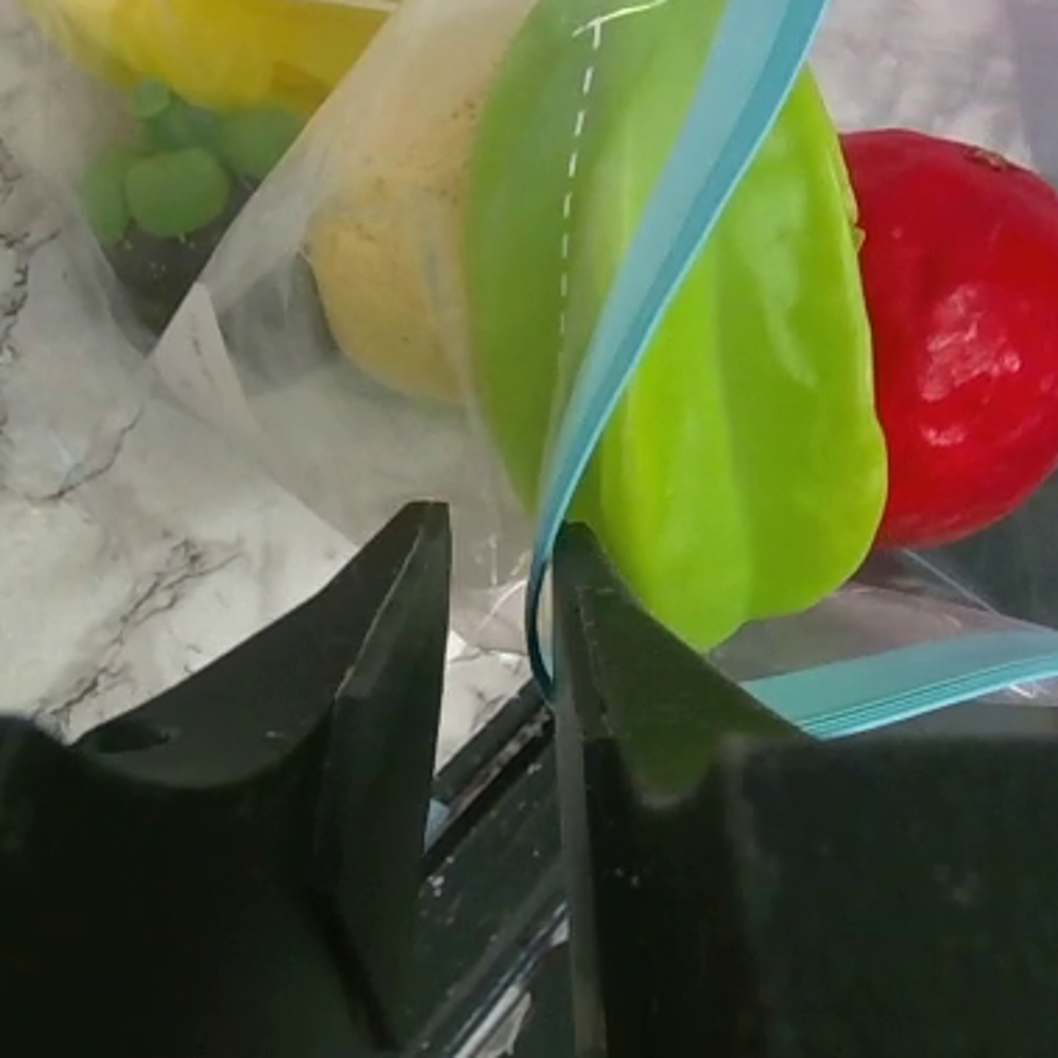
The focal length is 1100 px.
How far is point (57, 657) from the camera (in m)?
0.266
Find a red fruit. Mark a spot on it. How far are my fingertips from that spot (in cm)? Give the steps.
Where the fingertips would meet: at (490, 548), depth: about 14.9 cm
Red fruit: at (972, 263), depth: about 16.1 cm
Ahead = object depth - fingertip depth = 16.1 - 14.9 = 1.2 cm
Right of the fingertips: about 7.1 cm
Down from the fingertips: about -4.0 cm
Total distance = sqrt(ahead^2 + right^2 + down^2) = sqrt(1.2^2 + 7.1^2 + (-4.0)^2) = 8.2 cm
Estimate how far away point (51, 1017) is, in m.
0.037
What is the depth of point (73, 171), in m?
0.259
